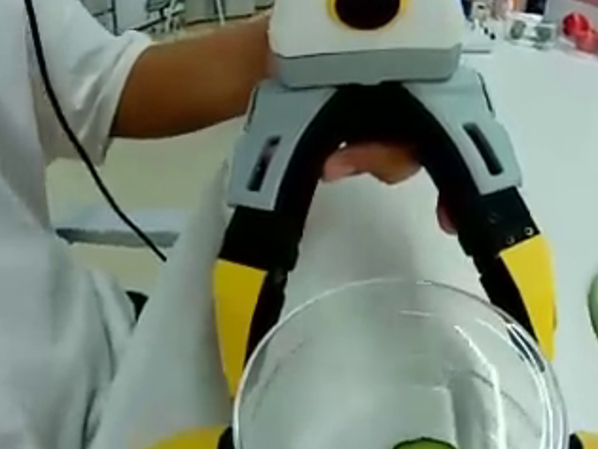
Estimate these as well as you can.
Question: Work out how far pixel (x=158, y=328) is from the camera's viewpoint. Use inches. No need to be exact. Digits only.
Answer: 8

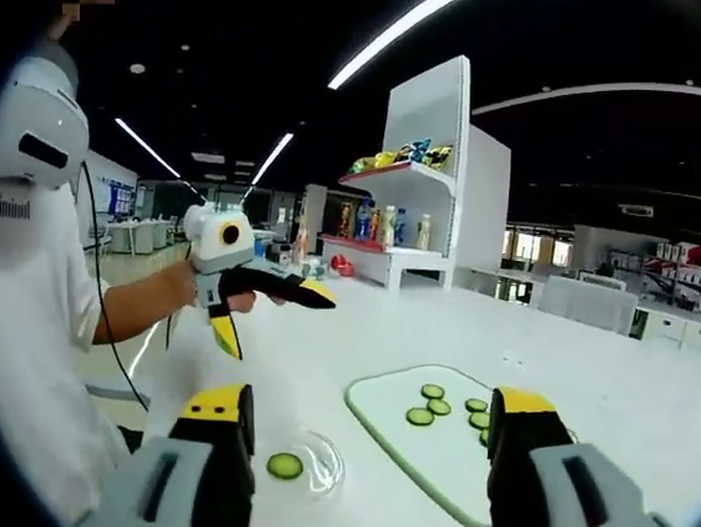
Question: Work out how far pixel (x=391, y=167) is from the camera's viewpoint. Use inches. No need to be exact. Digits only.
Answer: 44

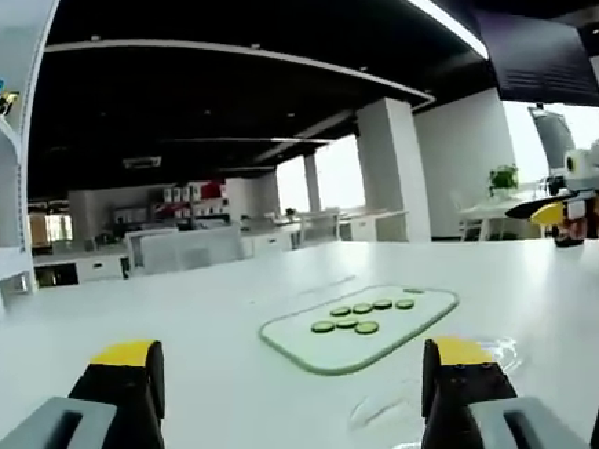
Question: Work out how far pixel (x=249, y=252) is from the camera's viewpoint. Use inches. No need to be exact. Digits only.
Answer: 104

